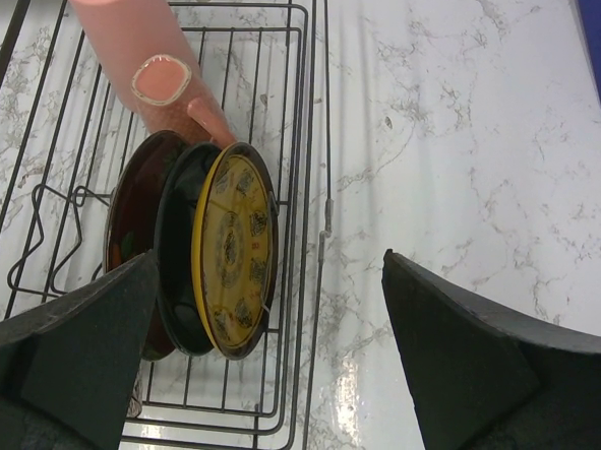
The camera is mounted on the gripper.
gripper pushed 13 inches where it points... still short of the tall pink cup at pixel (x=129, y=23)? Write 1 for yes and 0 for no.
0
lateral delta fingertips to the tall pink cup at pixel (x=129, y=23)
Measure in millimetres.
103 left
